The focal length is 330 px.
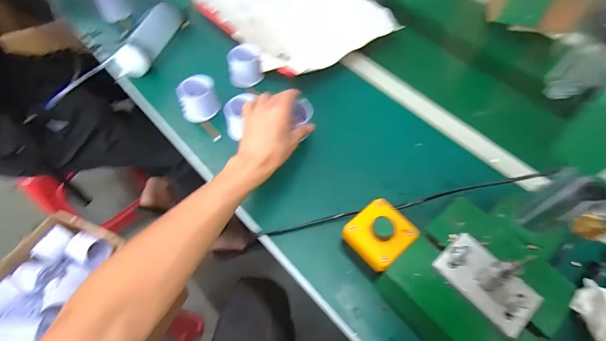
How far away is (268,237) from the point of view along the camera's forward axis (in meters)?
0.466

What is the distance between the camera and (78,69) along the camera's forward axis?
741 mm

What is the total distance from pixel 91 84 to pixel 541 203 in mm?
866

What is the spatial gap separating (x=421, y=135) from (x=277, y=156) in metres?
0.263

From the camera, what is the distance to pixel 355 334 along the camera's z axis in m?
0.400

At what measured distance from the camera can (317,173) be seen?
0.532 m

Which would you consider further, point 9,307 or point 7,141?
point 7,141

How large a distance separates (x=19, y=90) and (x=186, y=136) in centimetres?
43.9

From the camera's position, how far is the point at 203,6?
65.2 cm

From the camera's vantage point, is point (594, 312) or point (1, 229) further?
point (1, 229)

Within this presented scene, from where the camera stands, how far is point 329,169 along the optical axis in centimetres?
53.5

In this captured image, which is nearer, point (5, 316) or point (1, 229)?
point (5, 316)

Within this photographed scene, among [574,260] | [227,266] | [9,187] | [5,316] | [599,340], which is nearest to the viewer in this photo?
[599,340]

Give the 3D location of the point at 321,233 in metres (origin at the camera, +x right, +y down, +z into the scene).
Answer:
(0.026, 0.088, 0.465)

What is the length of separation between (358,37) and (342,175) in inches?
11.92

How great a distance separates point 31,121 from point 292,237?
1.985 feet

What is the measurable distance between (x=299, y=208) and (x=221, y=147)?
164 millimetres

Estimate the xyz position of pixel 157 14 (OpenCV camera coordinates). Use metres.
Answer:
(-0.282, -0.302, 0.640)

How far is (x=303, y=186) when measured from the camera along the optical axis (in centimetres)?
52.1

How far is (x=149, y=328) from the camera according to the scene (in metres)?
0.292

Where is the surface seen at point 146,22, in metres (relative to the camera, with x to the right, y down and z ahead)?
(-0.292, -0.277, 0.616)

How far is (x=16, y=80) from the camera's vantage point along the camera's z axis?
26.75 inches

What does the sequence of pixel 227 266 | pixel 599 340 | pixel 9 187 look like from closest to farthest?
pixel 599 340 < pixel 9 187 < pixel 227 266
